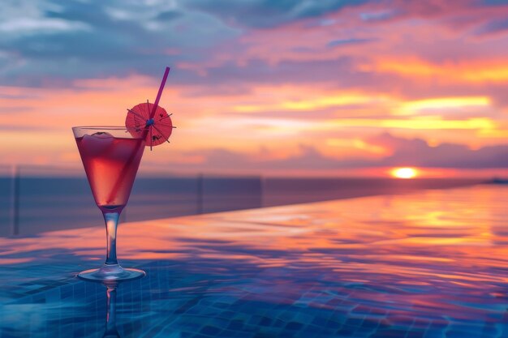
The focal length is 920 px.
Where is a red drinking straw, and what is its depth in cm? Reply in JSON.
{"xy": [144, 134], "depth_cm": 107.4}
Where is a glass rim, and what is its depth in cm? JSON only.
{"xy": [104, 127], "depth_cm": 103.3}
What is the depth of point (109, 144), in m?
1.041
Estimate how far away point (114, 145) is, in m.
1.043
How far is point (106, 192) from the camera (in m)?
1.053
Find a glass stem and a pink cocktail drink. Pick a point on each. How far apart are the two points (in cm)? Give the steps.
Glass stem: at (111, 237), depth ≈ 103.3 cm
Pink cocktail drink: at (119, 171), depth ≈ 105.1 cm
Difference in the image plane ≈ 7.4 cm
Depth difference = 105.1 - 103.3 = 1.8 cm
Total distance = sqrt(difference in the image plane^2 + depth difference^2) = sqrt(7.4^2 + 1.8^2) = 7.6 cm
